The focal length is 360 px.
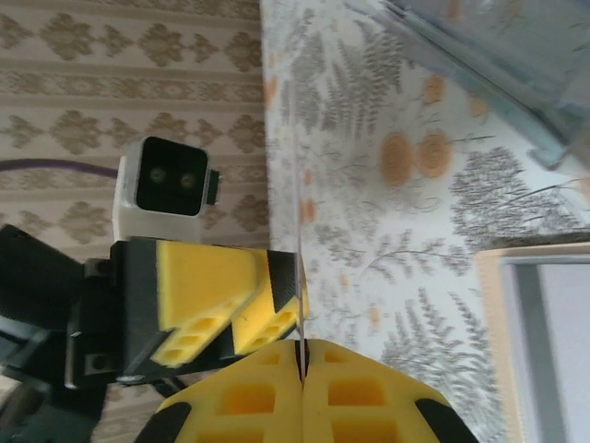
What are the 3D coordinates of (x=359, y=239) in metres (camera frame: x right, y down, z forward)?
(0.055, 0.016, 0.317)

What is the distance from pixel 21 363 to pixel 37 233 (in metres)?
0.412

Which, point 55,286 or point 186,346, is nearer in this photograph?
point 186,346

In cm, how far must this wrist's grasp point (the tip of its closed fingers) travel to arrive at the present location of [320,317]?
33.3

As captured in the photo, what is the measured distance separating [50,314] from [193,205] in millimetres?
101

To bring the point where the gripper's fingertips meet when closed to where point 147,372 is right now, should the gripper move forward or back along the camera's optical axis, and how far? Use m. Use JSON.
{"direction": "forward", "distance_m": 0.057}

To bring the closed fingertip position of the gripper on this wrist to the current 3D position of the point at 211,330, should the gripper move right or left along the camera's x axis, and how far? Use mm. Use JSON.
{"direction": "left", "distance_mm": 36}

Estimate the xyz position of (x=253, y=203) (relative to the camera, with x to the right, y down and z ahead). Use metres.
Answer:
(-0.079, -0.032, 0.656)

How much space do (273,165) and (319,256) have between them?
0.208m

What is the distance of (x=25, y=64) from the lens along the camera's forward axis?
52.6 cm

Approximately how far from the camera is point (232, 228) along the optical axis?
646 millimetres

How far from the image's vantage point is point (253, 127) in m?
0.645

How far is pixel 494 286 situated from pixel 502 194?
0.046m

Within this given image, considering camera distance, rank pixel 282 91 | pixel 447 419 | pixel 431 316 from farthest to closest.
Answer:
pixel 282 91 > pixel 431 316 > pixel 447 419

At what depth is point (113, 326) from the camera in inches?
6.59

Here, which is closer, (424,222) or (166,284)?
(166,284)

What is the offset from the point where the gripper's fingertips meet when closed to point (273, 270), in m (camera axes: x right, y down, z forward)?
(-0.012, -0.013, 0.069)

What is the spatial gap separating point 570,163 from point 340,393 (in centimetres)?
13.9

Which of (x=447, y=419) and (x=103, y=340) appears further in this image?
(x=103, y=340)

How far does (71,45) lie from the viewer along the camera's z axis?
54.3 cm

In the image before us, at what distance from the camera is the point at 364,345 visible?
1.053 ft

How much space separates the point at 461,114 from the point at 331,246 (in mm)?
204

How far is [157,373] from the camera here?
157mm

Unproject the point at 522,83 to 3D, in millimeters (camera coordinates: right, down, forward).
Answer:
(72, -44, 114)

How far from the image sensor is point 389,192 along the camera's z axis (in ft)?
0.880

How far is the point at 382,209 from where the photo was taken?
27.9 cm

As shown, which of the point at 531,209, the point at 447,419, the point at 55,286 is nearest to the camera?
the point at 447,419
